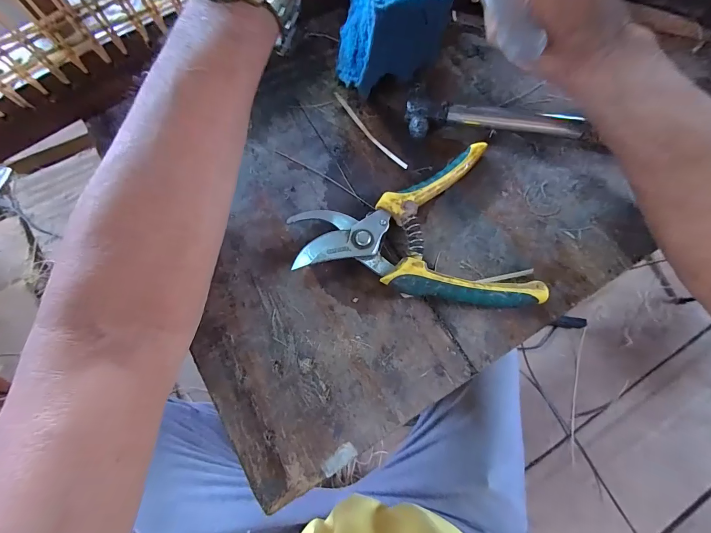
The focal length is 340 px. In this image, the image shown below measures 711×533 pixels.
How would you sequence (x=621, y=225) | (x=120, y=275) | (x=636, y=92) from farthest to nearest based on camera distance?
1. (x=621, y=225)
2. (x=636, y=92)
3. (x=120, y=275)

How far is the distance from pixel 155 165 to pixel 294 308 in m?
0.13

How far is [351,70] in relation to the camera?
0.29 metres

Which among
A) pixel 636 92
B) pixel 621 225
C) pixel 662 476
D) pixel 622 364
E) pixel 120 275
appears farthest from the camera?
pixel 622 364

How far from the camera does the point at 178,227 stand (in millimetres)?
203

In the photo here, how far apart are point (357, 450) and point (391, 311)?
0.10 m

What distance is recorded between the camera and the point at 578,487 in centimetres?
84.8

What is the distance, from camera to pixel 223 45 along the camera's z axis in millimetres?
189

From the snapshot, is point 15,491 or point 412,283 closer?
point 15,491

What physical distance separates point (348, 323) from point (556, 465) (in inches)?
37.09

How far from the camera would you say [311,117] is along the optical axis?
303mm

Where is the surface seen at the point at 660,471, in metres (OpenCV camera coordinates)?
(0.746, 0.502, 0.827)

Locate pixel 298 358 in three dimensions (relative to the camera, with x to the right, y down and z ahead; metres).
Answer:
(-0.041, 0.066, 0.244)

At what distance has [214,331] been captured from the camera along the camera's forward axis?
0.25m

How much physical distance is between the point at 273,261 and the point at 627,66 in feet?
0.94

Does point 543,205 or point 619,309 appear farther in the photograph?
point 619,309

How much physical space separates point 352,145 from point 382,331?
163mm

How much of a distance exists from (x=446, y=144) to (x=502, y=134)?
5.2 centimetres

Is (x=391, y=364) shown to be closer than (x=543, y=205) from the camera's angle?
Yes

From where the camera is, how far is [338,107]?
308 millimetres

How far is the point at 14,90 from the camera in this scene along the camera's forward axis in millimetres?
243

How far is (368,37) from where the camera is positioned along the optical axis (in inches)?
10.81

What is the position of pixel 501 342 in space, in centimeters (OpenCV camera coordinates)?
(10.8, 5.6, 25.2)
